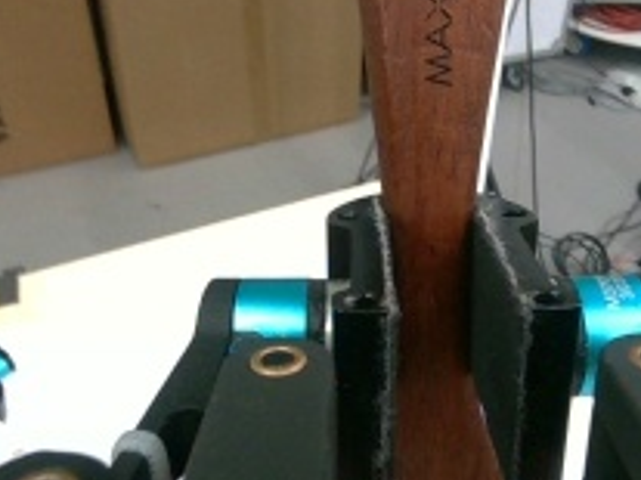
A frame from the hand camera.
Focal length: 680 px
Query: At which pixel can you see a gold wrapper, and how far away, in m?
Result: I can't find the gold wrapper in this picture.
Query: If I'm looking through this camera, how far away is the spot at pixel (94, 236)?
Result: Measured from the camera, the spot at pixel (94, 236) is 1.74 m away.
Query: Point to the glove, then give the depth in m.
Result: I don't see a glove.
